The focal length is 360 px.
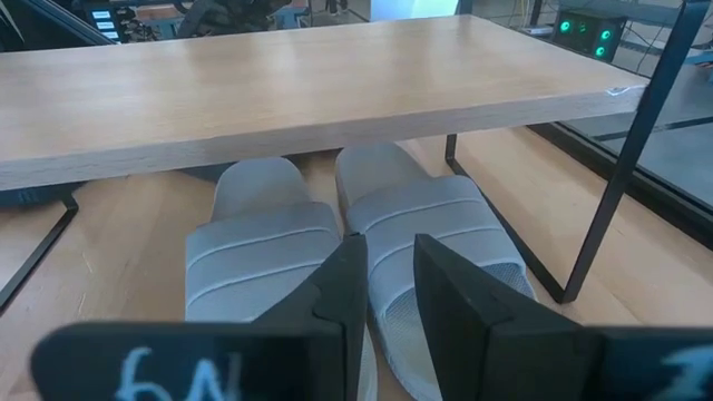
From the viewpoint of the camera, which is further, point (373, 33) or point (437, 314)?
point (373, 33)

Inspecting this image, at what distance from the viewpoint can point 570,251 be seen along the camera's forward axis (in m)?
0.275

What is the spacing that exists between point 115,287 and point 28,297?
0.200ft

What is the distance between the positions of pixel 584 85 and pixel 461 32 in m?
0.120

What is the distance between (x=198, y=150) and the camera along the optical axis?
5.28 inches

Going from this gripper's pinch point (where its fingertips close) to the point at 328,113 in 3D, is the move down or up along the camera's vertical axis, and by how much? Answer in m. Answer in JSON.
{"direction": "up", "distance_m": 0.053}

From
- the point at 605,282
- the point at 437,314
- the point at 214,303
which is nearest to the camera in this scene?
the point at 437,314

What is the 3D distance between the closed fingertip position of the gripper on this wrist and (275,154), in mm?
63

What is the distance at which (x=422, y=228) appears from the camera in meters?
0.218

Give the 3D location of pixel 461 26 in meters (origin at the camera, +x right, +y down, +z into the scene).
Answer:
(0.081, -0.132, 0.275)

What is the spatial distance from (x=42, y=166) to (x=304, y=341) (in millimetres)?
141

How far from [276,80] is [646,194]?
0.323m

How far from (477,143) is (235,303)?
33.7 centimetres

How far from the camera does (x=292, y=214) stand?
227 mm

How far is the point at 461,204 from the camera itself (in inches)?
9.14

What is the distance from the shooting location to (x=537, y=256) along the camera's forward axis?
27.2 cm

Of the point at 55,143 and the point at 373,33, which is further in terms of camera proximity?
the point at 373,33

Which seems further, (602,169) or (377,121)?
(602,169)

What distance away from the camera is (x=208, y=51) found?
0.804ft

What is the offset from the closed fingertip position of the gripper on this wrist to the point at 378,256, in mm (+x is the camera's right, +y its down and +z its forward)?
(3, 15, 103)

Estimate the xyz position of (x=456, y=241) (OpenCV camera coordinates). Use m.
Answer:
(0.059, 0.024, 0.213)

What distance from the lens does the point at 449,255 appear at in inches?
3.50

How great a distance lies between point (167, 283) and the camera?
0.268 m

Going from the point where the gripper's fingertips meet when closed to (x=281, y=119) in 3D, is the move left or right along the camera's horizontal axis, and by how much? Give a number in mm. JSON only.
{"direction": "left", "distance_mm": 39}

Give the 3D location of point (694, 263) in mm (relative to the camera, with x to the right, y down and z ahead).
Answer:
(243, 45, 257)

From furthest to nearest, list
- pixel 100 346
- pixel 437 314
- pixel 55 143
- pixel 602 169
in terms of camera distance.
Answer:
1. pixel 602 169
2. pixel 55 143
3. pixel 437 314
4. pixel 100 346

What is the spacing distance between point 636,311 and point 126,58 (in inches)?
14.63
